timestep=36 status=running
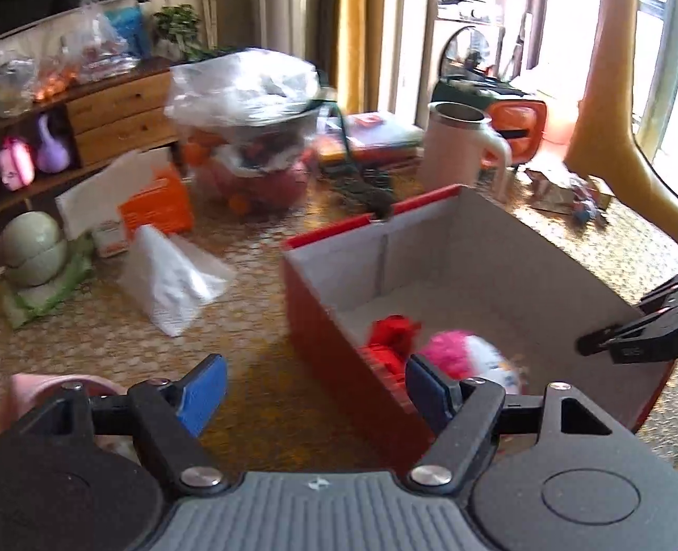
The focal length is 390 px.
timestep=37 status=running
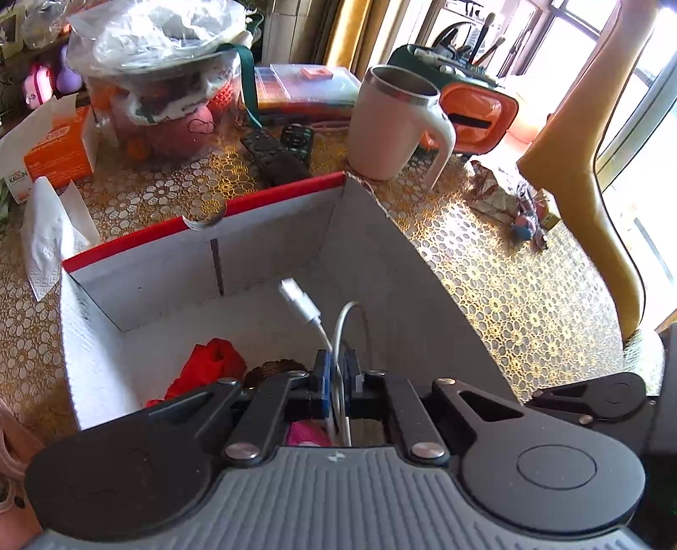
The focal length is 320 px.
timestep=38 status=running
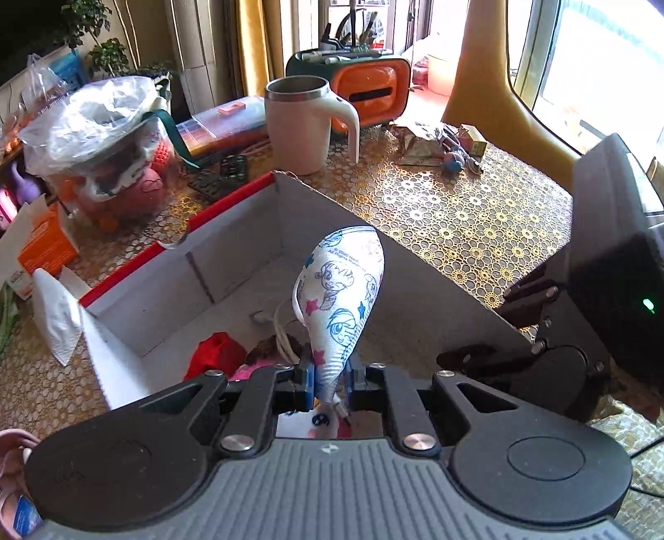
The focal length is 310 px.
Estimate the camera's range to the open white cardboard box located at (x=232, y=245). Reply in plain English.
It's 27.0 centimeters away.

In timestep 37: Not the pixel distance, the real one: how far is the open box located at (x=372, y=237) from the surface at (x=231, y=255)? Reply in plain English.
Roughly 10.5 centimeters in a straight line.

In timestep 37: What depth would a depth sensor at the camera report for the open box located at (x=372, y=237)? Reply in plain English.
Depth: 23.2 centimeters.

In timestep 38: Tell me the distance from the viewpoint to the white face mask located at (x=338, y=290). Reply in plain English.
It's roughly 12.5 centimeters from the lens.

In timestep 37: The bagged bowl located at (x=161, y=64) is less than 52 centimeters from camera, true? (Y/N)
Y.

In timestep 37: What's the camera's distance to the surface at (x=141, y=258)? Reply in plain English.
It's roughly 17.3 centimeters from the lens.

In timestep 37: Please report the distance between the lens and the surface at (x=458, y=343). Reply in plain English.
The surface at (x=458, y=343) sits about 19.3 centimeters away.

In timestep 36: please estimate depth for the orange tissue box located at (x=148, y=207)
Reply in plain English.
About 42.7 centimeters.

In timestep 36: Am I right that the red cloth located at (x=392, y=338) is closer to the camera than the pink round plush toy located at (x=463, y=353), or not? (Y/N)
N.

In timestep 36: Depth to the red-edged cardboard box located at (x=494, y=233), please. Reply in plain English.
That's 37.5 centimeters.

